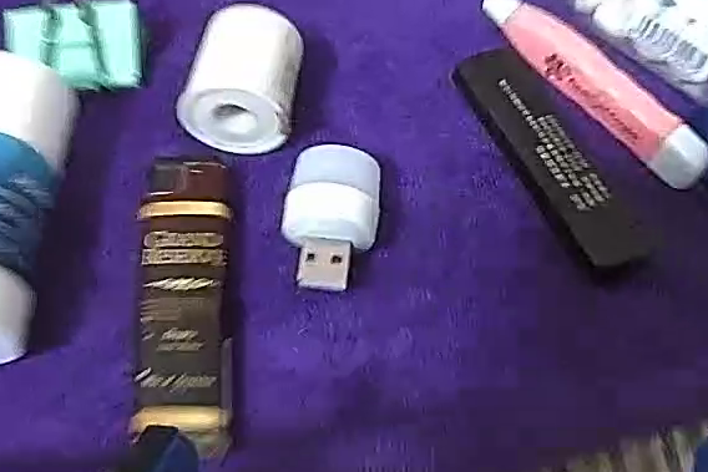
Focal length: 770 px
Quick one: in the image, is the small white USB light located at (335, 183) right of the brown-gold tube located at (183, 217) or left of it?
right

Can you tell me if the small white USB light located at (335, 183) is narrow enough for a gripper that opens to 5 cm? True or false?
true

